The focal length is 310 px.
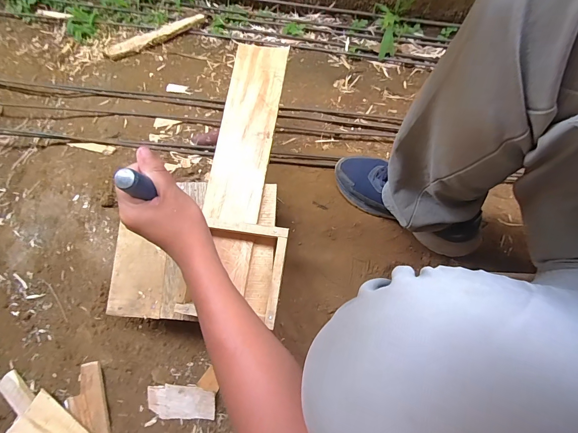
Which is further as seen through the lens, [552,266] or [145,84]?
[145,84]

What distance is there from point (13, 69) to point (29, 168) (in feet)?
1.33

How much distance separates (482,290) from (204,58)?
87.0cm

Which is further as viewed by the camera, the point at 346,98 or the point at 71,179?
the point at 346,98

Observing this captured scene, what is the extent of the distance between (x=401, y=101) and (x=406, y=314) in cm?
71.6

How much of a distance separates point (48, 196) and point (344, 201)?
60.7 centimetres

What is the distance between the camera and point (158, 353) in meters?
0.59

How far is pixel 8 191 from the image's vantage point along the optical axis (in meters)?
0.71

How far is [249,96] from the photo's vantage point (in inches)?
21.92

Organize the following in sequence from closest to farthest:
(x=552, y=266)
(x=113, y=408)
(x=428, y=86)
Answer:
(x=428, y=86) → (x=552, y=266) → (x=113, y=408)

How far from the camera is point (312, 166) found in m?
0.69

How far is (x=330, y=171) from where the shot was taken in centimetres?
68.0

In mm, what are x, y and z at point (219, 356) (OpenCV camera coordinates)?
(-64, 128, 281)

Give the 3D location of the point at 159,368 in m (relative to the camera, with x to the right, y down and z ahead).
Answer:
(-0.247, 0.290, 0.585)

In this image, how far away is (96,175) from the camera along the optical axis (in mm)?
649

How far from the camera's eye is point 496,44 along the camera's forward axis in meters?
0.22

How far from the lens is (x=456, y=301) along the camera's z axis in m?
0.16

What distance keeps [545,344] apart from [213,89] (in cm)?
82.0

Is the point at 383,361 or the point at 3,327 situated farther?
the point at 3,327

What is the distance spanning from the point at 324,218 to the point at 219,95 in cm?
43.1

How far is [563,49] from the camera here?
0.19 meters

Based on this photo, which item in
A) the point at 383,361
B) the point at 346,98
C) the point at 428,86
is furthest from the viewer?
the point at 346,98

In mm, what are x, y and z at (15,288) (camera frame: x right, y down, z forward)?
(-543, 143, 612)
